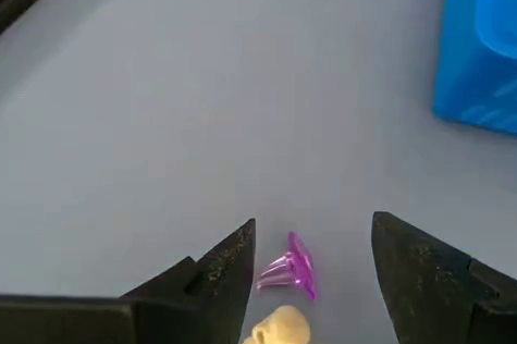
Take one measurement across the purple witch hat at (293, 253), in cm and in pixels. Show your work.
Actual size ≈ 1.8 cm
Endpoints: (287, 285), (297, 235)
Size in the image = √((297 − 287)² + (285 − 235)²) = 51 px
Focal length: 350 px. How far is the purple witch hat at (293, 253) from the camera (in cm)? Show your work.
Depth = focal length × actual size / size in the image = 350 × 1.8 / 51 = 12.4 cm
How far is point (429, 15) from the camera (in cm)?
16.2
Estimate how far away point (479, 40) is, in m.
0.10
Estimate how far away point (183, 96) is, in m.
0.15
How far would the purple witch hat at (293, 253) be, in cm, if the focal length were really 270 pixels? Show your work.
Depth = focal length × actual size / size in the image = 270 × 1.8 / 51 = 9.5 cm
